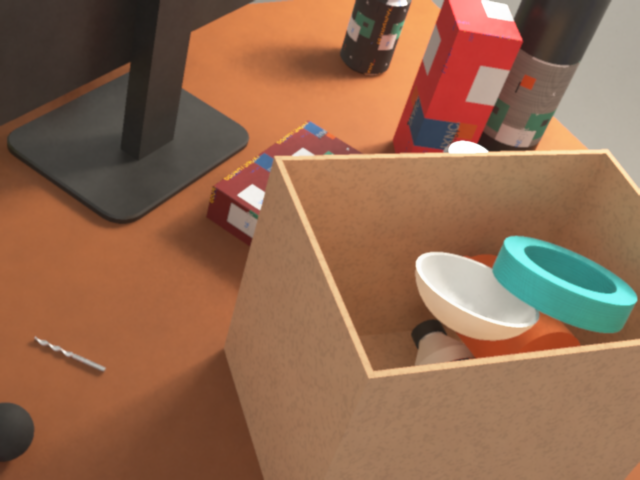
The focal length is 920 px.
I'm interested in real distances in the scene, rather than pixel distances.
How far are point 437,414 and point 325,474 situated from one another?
3.32 inches

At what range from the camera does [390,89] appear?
117.7 cm

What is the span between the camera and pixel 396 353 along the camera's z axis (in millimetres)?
849

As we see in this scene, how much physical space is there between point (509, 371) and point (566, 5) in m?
0.52

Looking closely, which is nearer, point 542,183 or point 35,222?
point 542,183

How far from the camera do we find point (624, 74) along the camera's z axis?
8.860 ft

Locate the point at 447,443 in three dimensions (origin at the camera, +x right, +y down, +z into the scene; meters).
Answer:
(0.087, 0.139, 0.626)

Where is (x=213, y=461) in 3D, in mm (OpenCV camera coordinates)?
(-84, 175, 724)

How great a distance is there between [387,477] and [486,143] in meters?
0.55

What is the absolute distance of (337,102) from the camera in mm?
1127

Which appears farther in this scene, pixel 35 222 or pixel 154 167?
pixel 154 167

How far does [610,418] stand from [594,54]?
2260 mm

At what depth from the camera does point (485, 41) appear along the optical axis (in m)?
0.93

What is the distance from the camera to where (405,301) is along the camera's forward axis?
2.743ft

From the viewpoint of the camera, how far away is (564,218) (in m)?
0.82

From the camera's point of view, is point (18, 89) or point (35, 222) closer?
point (18, 89)

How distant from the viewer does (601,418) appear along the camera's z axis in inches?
26.60
